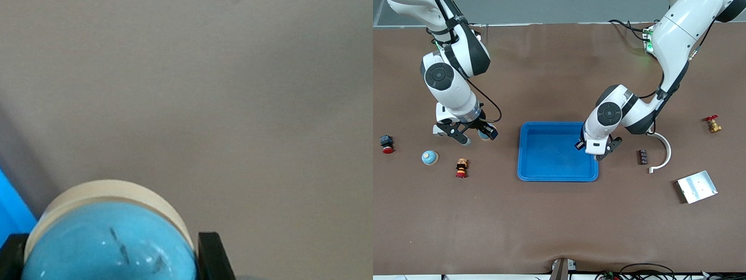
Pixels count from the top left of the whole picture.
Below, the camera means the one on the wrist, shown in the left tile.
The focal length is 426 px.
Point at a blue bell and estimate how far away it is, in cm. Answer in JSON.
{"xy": [111, 270], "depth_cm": 11.8}
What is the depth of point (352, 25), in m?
0.320
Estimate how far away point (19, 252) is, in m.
0.142
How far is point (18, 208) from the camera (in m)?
0.313
